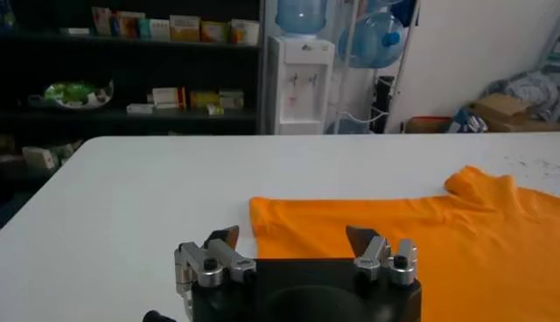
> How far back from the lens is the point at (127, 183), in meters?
0.435
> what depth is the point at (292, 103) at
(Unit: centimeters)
156.8
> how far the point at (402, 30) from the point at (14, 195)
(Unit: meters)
2.266
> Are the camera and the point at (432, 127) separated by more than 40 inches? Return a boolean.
true
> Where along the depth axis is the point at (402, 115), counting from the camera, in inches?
83.8
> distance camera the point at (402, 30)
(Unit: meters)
1.452
